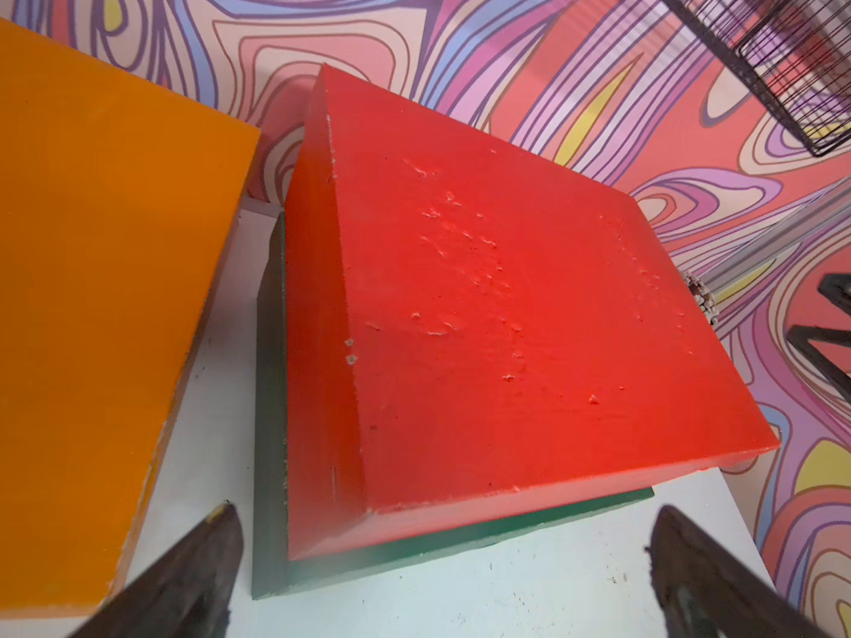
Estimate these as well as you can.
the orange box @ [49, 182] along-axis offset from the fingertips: 19.4 centimeters
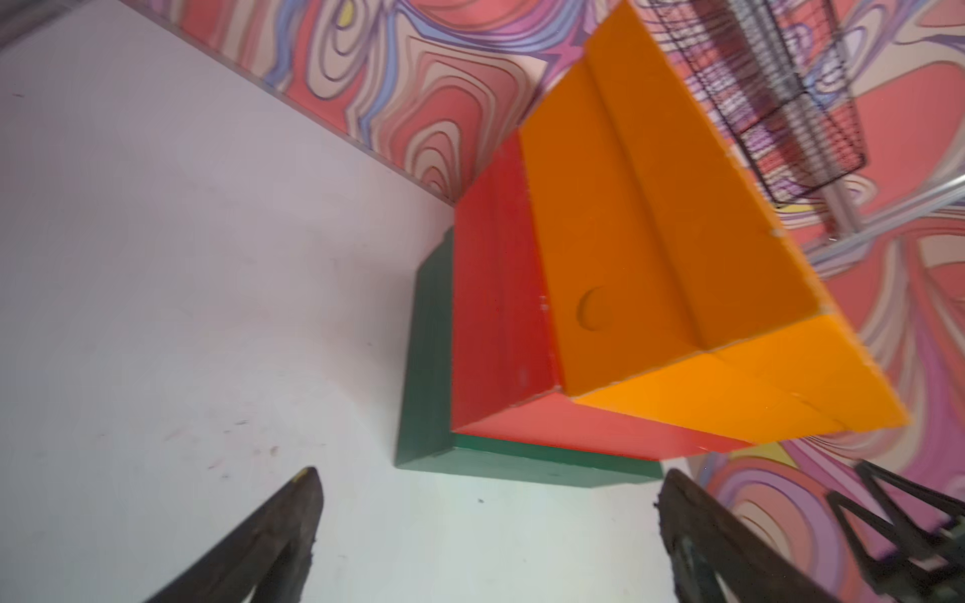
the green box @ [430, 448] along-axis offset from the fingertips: 14.6 centimeters
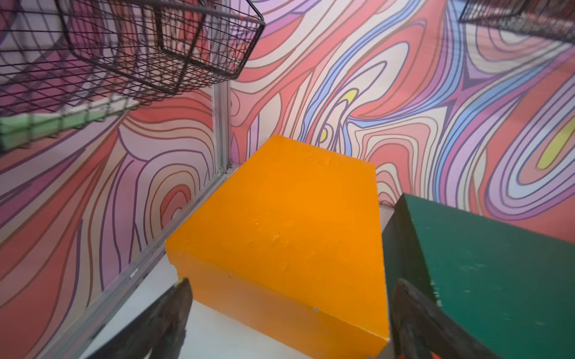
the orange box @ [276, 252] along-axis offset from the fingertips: 11.3 centimeters
